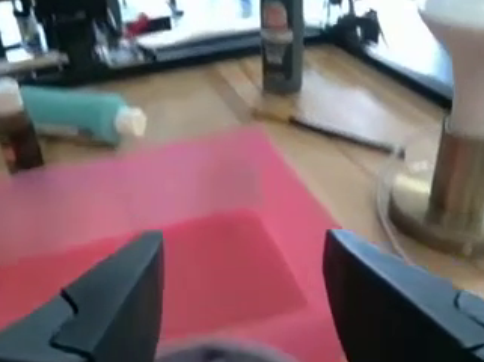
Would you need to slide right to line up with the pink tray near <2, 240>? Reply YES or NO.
NO
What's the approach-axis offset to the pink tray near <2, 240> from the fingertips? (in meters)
0.227 meters
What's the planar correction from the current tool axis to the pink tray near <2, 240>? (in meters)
0.164 meters left and 0.120 meters down
